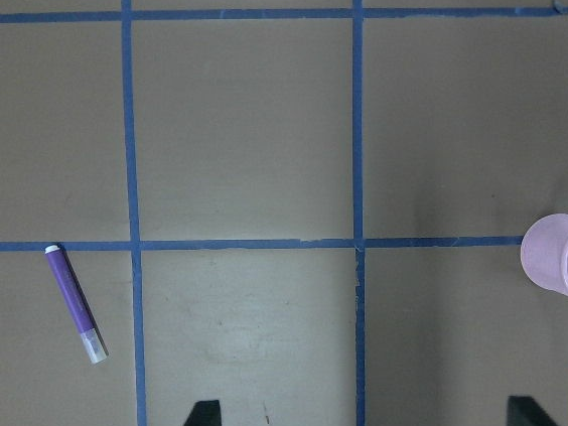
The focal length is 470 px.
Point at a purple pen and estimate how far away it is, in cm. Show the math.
Pixel: (76, 316)
Endpoints: (51, 244), (100, 360)
Size in the image = sqrt((100 - 51)^2 + (360 - 244)^2) = 126 px
True size ≈ 13.6 cm
Distance from the camera = focal length * true size / size in the image = 470 * 13.6 / 126 = 50.7 cm
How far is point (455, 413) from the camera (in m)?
0.519
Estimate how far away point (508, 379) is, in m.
0.517
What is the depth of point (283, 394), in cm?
51.6
